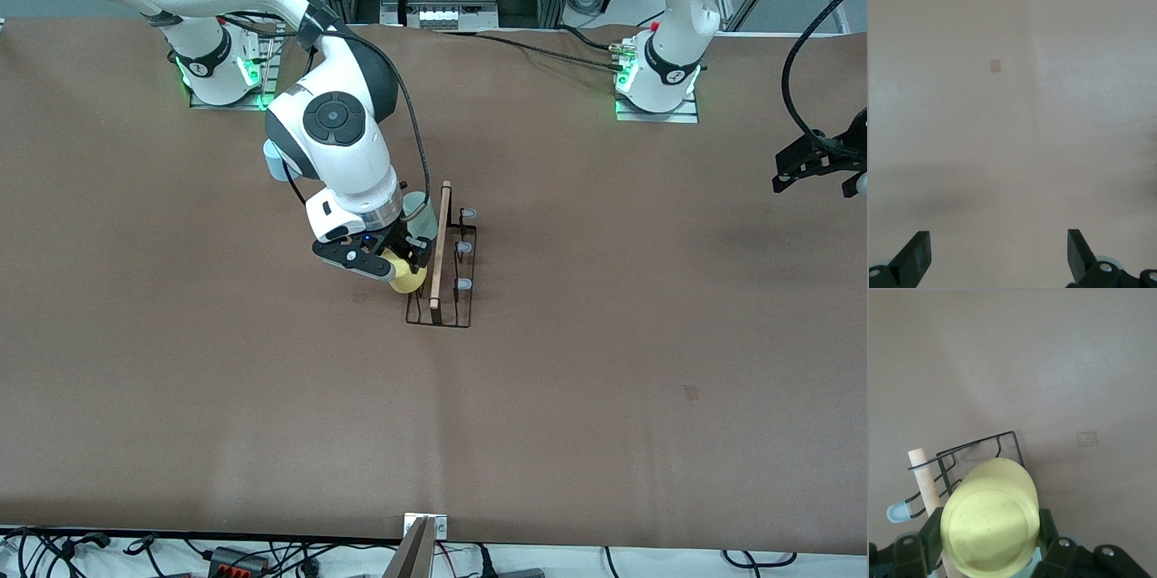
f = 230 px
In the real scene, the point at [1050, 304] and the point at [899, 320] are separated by 24.1 centimeters, point to point.
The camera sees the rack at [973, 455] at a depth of 37.3 centimeters.
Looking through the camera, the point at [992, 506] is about 12.6 centimeters away.
